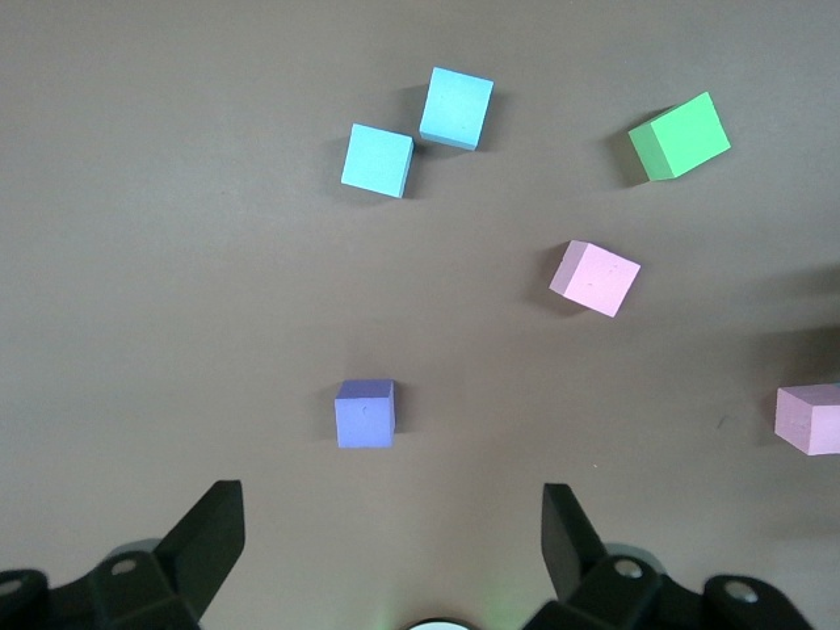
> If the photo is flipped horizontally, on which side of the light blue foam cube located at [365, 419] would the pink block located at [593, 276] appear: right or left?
left
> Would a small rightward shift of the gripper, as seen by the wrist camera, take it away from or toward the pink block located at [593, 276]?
toward
